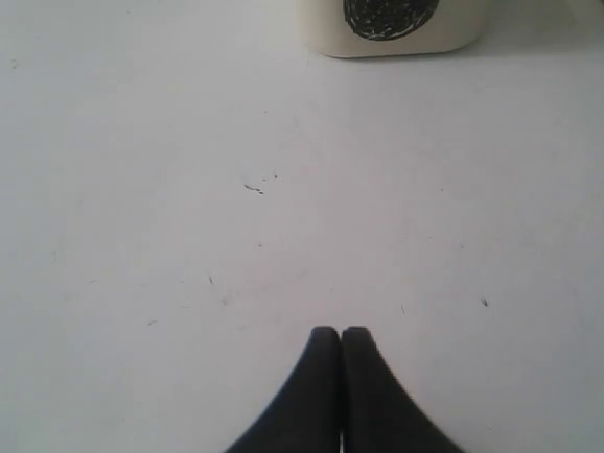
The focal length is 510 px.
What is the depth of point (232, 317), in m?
0.251
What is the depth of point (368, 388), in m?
0.088
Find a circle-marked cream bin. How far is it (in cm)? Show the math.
Pixel: (340, 28)
Edges: (301, 28), (483, 28)
Apparent size = 483 - 301 = 182 px
Real size ≈ 14.3 cm
Depth = focal length · real size / apparent size = 510 · 14.3 / 182 = 40.1 cm
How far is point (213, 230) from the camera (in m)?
0.292
